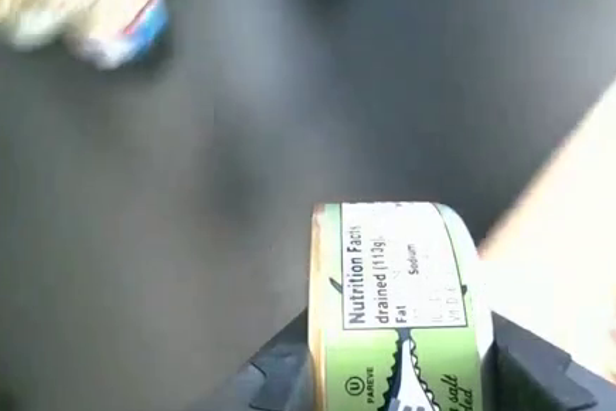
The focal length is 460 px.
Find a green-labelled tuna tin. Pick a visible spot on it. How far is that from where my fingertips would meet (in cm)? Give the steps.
Where the fingertips would meet: pixel (401, 324), depth ≈ 10.9 cm
Green-labelled tuna tin: pixel (398, 319), depth ≈ 8.3 cm
Forward = object depth - fingertip depth = 8.3 - 10.9 = -2.6 cm
Right of the fingertips ≈ -0.3 cm
Down from the fingertips ≈ -0.5 cm
Straight-line distance = √(forward² + right² + down²) = √((-2.6)² + (-0.3)² + (-0.5)²) = 2.7 cm
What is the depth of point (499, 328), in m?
0.088
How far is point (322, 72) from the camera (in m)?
0.439
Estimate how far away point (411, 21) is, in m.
0.460
